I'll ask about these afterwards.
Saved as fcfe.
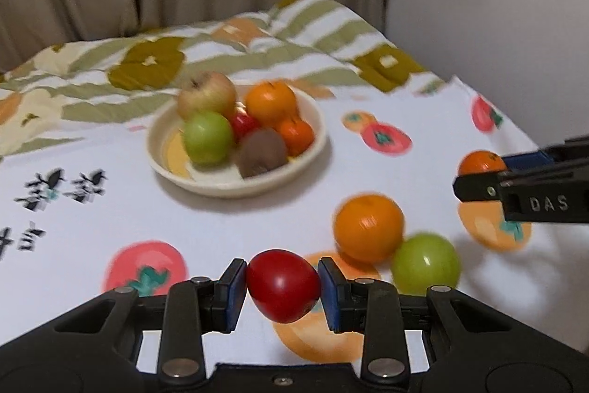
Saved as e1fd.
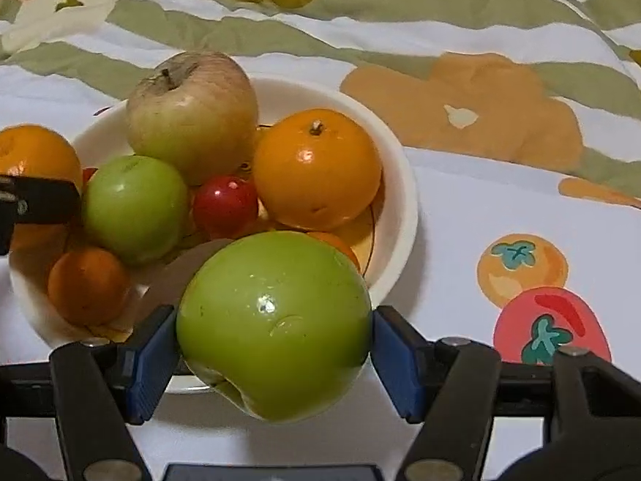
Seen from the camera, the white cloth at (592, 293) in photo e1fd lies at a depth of twenty-three centimetres.
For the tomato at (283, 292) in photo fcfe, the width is three centimetres.
